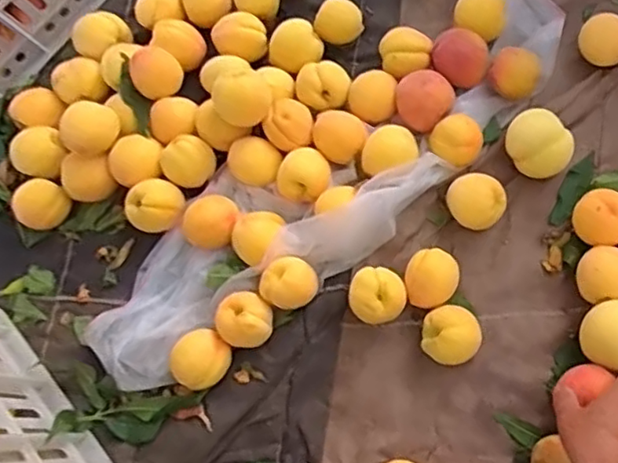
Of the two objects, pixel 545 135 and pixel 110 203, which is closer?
pixel 545 135

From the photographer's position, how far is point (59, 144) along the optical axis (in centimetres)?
75.2

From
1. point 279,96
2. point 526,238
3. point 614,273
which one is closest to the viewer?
point 614,273

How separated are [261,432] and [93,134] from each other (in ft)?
1.200

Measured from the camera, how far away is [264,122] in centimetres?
68.9

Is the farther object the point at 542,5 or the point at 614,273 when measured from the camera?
the point at 542,5

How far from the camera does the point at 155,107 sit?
0.740 meters

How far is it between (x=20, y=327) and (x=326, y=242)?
0.355 meters

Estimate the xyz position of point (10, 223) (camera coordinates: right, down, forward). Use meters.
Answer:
(-0.329, -0.010, 0.780)

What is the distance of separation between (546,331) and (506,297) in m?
0.055

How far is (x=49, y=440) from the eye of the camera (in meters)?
0.628

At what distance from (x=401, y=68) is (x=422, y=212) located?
0.543 ft

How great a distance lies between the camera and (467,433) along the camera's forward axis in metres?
0.590

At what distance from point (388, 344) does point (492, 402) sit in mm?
124

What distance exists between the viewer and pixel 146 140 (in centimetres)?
72.1

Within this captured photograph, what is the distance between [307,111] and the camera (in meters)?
0.682

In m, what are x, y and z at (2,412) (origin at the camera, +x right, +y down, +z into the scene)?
(-0.270, 0.166, 0.628)

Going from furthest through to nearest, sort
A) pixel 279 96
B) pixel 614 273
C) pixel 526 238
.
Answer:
pixel 279 96 > pixel 526 238 > pixel 614 273

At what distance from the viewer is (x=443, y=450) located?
1.948ft

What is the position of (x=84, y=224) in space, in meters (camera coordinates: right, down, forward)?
(-0.248, -0.009, 0.768)

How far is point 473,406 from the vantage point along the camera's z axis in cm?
59.7

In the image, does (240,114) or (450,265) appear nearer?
(450,265)

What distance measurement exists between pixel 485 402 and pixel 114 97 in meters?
0.543
